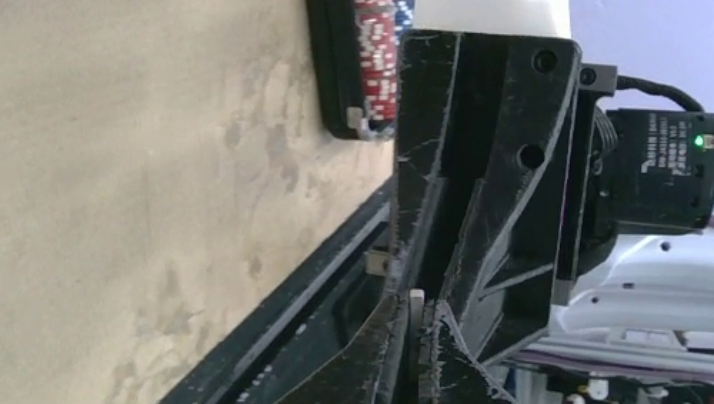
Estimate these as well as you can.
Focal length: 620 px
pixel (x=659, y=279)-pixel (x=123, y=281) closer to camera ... pixel (x=123, y=281)
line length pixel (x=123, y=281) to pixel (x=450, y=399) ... 227 millimeters
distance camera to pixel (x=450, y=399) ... 84 millimeters
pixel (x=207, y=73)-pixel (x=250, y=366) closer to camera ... pixel (x=207, y=73)
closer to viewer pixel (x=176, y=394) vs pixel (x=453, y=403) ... pixel (x=453, y=403)
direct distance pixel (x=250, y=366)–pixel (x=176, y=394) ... 65 millimeters
